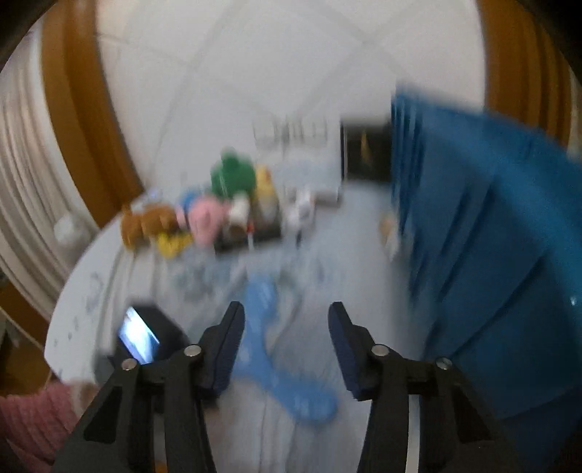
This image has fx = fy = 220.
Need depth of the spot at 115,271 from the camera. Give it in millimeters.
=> about 549 millimeters
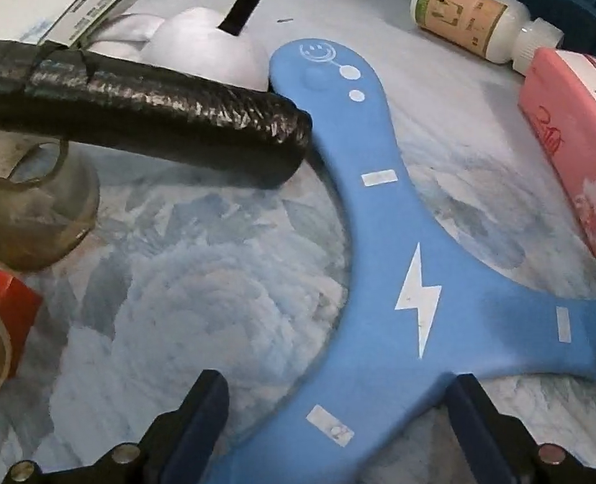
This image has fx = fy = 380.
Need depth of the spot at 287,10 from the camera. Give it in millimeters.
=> about 248 millimeters
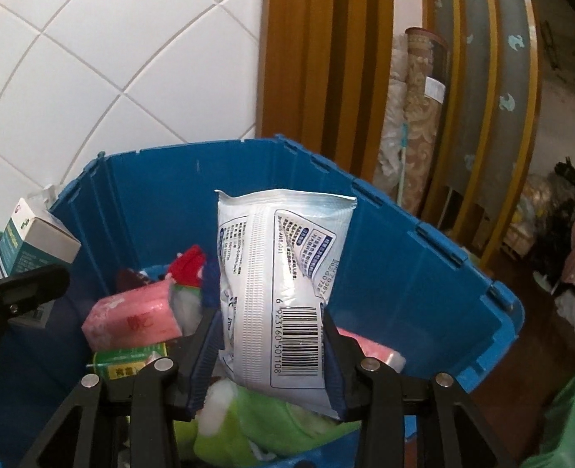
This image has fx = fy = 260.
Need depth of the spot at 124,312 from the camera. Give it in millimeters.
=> about 235 millimeters
